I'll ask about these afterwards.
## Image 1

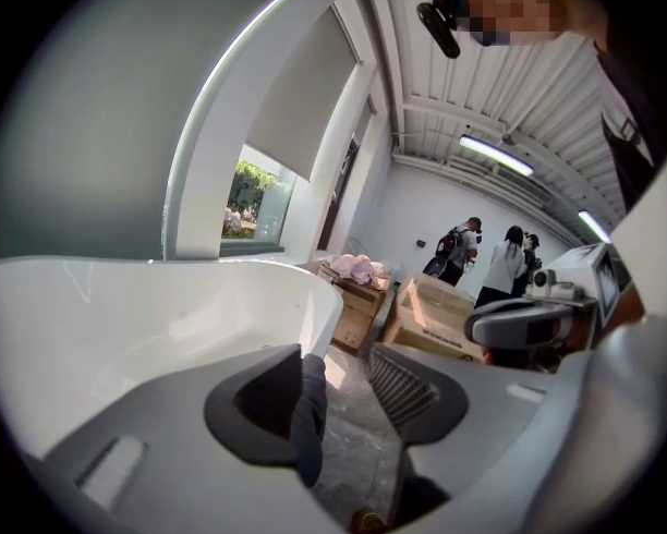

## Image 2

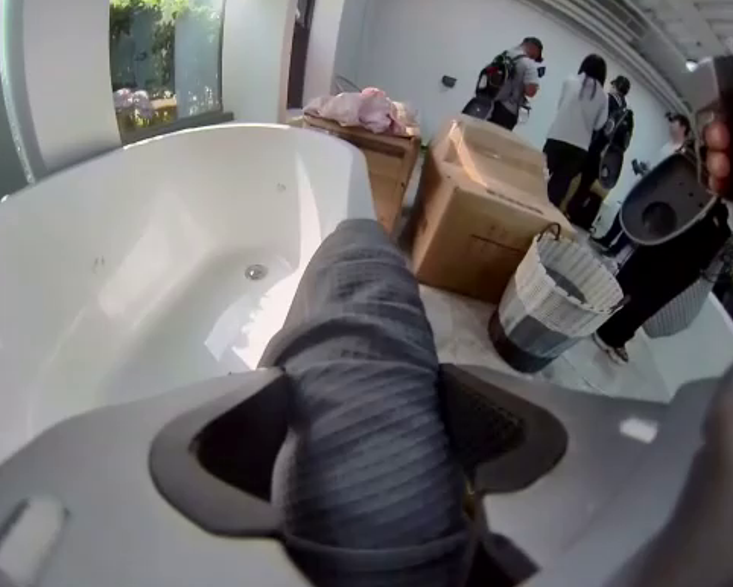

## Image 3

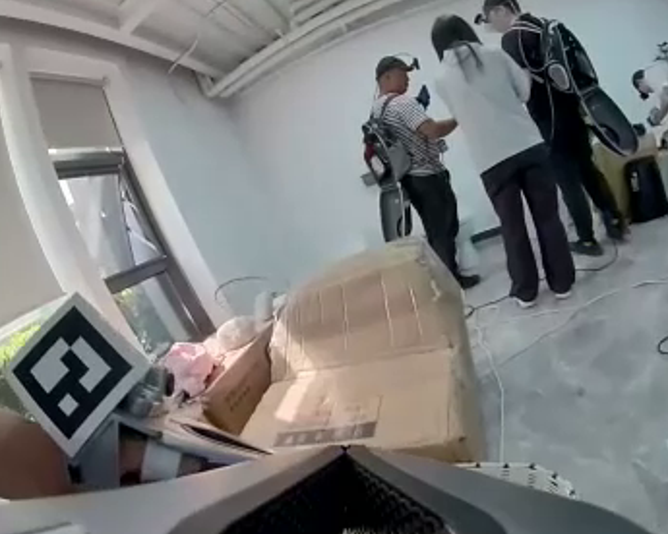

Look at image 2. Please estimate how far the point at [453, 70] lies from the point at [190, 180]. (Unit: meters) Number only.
3.217
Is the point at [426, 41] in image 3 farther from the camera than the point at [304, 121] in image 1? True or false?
True.
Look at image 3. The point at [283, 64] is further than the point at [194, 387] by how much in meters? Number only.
1.926
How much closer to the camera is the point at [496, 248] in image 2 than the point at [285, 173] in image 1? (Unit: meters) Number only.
0.494
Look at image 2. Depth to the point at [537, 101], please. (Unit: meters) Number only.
1.915
